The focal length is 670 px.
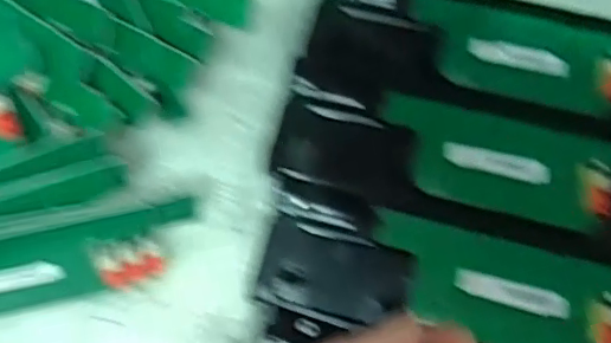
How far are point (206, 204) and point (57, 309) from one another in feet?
0.302

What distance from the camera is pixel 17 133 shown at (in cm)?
30.3

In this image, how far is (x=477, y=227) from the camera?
359 mm

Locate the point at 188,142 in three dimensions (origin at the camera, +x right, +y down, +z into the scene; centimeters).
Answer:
(-6.4, -1.6, 36.1)

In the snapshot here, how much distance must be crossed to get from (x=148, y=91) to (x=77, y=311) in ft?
0.379

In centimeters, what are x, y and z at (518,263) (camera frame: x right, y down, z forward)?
(10.4, 4.6, 35.0)

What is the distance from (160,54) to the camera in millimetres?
323

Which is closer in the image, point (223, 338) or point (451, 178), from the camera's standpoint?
point (223, 338)

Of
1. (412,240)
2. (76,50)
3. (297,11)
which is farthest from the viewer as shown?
(297,11)

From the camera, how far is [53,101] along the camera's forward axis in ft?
1.059

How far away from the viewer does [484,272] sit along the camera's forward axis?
34.5 cm

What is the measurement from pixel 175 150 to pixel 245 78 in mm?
60

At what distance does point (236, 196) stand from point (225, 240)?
2.4 centimetres

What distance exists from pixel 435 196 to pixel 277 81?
0.106 meters

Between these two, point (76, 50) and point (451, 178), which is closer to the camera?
point (76, 50)

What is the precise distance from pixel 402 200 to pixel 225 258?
95mm

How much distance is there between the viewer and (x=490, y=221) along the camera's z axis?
1.182 feet

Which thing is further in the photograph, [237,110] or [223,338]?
[237,110]

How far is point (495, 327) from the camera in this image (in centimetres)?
33.8

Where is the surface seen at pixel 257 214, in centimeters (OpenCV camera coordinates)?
(-2.6, 2.2, 34.7)

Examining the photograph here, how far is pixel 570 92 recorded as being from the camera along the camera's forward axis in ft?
1.282

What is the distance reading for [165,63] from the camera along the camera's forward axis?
0.325 m

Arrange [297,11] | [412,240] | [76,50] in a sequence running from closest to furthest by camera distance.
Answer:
[76,50], [412,240], [297,11]
